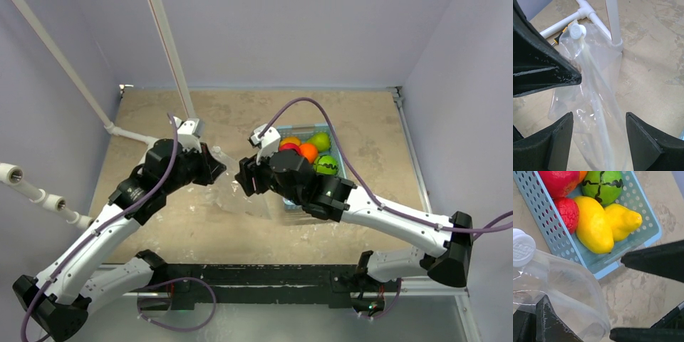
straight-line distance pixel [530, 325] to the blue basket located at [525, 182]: 34.6 cm.
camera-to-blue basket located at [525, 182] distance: 39.6 cm.
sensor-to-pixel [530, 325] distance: 10.2 cm.
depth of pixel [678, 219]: 71.0 cm.
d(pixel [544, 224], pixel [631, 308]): 26.0 cm.
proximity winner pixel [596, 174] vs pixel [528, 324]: Pixel [528, 324].
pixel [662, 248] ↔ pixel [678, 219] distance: 57.6 cm.
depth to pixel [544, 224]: 40.8 cm.
